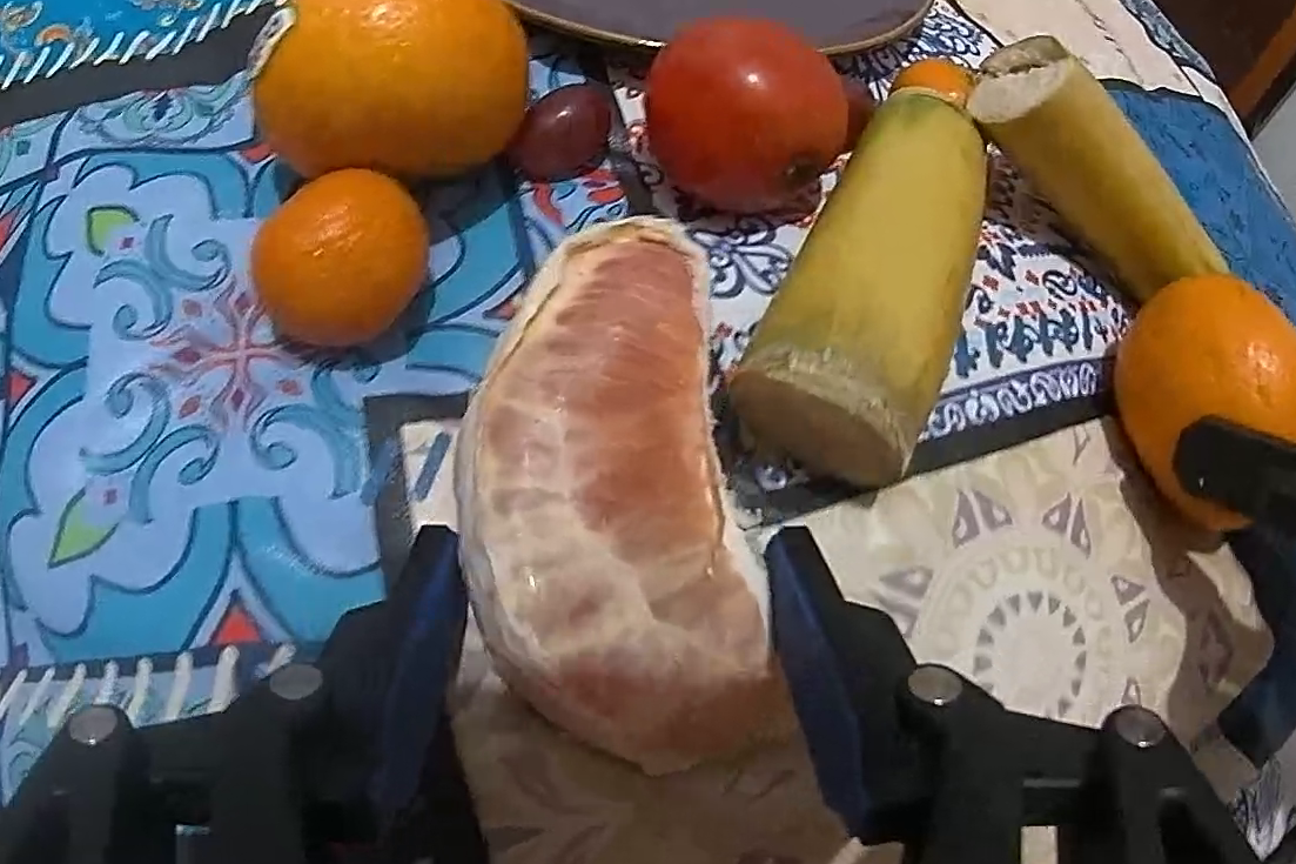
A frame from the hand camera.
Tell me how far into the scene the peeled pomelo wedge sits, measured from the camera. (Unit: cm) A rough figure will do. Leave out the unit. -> 11
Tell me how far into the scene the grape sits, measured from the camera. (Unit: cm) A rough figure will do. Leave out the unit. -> 17
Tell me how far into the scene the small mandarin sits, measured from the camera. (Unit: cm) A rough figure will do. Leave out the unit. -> 13
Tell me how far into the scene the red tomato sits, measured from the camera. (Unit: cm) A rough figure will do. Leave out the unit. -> 15
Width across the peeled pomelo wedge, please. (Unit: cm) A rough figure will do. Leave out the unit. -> 4
